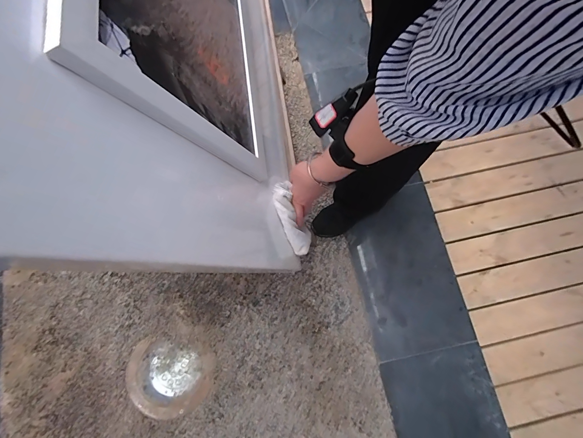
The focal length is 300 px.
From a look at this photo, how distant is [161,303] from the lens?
0.886 metres

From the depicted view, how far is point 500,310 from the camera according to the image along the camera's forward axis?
914mm

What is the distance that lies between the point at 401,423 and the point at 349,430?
143 mm

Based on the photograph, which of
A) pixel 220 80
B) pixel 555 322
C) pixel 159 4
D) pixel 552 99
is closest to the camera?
pixel 552 99

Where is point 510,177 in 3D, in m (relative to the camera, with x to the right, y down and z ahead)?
(0.759, -0.145, 1.023)

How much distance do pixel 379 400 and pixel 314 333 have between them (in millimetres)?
248

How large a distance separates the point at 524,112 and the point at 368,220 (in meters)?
0.739

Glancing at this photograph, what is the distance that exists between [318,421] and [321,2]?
1464 millimetres

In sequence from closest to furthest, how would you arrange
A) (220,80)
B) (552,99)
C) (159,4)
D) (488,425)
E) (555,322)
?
(552,99) < (159,4) < (220,80) < (488,425) < (555,322)

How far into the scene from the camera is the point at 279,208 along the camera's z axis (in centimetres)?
52.3

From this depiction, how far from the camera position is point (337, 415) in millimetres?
819

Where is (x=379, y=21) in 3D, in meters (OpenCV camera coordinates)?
(0.164, -0.368, 0.551)

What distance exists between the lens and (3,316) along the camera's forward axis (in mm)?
902

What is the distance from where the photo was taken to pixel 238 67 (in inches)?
19.28

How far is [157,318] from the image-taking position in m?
0.868

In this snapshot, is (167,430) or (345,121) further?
(167,430)

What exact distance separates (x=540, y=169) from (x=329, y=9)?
0.978 meters

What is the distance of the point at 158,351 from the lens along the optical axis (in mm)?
863

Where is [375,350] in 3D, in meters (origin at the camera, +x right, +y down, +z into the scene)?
(0.242, 0.377, 0.850)

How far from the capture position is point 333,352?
861 millimetres

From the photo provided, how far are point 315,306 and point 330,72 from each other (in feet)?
2.761

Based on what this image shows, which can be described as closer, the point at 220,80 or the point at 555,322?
the point at 220,80

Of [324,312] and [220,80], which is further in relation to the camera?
[324,312]
